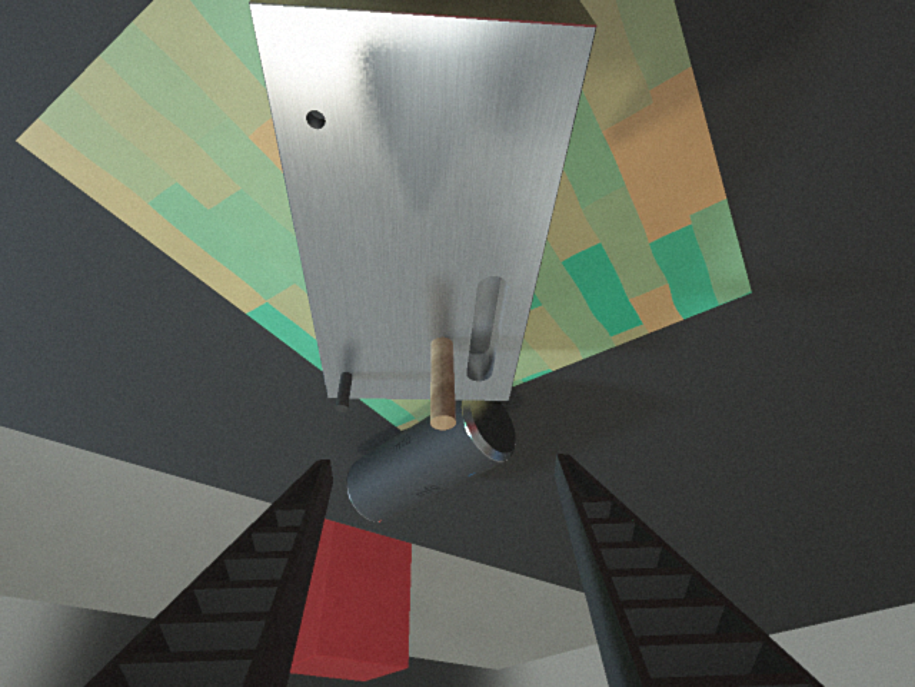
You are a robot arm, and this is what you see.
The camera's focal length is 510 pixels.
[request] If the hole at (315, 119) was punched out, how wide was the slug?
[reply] 0.7 centimetres
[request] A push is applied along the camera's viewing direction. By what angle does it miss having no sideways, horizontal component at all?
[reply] 47 deg
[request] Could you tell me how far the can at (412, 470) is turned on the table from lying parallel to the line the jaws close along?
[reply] 45 deg
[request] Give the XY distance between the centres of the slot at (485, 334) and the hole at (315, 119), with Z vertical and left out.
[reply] 12.7 centimetres
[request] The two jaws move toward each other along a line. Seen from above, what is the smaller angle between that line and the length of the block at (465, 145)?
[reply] 87 deg
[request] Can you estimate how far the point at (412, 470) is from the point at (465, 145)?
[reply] 23.4 centimetres
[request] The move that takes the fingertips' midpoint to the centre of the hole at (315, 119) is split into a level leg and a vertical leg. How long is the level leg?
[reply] 6.9 centimetres
